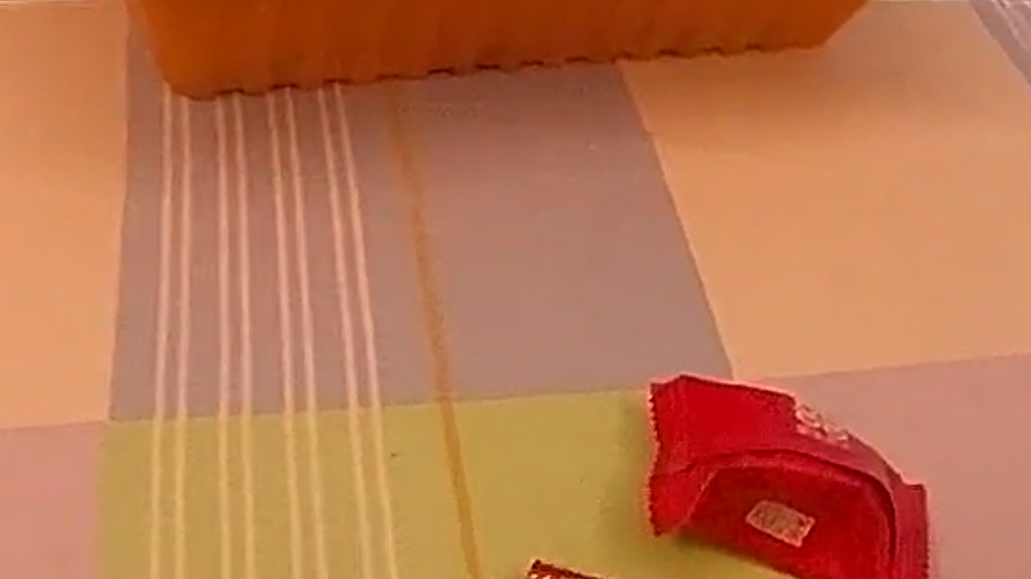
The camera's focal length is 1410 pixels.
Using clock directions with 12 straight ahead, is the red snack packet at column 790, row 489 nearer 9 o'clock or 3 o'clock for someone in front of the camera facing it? 9 o'clock
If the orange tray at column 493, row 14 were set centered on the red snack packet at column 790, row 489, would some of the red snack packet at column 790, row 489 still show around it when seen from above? no
